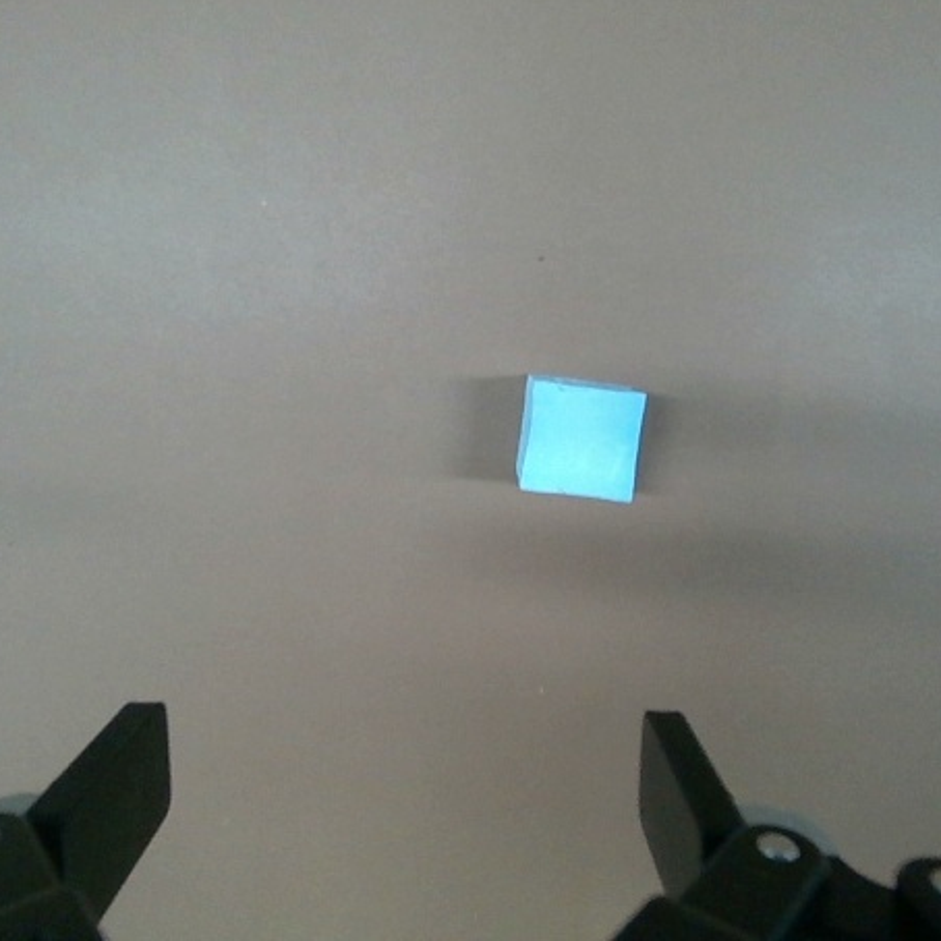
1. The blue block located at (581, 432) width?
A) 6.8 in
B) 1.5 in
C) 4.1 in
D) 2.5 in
D)
